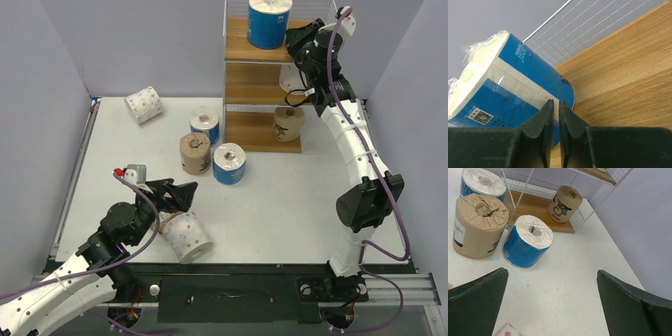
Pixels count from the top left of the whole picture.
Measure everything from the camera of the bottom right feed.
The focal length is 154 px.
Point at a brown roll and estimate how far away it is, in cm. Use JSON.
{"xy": [478, 226], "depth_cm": 30.2}
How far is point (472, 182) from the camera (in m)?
0.373
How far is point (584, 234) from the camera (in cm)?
71.4
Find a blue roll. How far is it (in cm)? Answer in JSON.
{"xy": [528, 241], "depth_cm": 36.5}
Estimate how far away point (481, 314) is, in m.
0.099
